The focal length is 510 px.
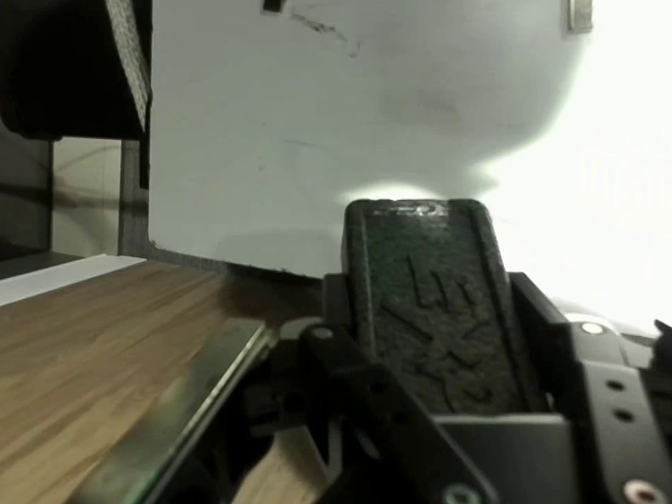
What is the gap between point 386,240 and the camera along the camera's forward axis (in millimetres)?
161

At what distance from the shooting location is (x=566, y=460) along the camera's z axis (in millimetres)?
87

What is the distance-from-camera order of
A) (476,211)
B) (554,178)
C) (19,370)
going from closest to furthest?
(476,211) → (554,178) → (19,370)

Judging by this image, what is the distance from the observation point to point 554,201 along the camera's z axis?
25.3 centimetres

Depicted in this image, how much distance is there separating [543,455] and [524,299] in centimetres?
6.5

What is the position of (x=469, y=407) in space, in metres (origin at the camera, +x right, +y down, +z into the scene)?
(0.033, 0.039, 0.128)

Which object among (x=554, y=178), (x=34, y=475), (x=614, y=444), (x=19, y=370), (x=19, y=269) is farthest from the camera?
(x=19, y=269)

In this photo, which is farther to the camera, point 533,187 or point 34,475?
point 34,475

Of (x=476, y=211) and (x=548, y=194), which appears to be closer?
(x=476, y=211)

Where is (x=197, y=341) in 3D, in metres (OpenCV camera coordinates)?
(-0.237, 0.154, 0.880)

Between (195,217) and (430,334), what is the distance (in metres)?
0.200

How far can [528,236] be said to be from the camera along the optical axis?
0.848 feet

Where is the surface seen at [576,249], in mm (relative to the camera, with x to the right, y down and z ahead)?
(119, -1, 254)

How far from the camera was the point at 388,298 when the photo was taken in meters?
0.147

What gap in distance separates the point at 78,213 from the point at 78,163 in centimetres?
13.8

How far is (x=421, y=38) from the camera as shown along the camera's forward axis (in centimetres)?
25.5

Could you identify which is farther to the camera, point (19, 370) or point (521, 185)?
point (19, 370)

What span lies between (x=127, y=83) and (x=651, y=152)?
0.300 metres

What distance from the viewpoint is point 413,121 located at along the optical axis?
10.34 inches

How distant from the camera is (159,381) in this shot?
0.728 metres

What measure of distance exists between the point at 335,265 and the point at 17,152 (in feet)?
4.792

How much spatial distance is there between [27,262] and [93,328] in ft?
1.827

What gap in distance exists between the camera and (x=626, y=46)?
0.234 meters
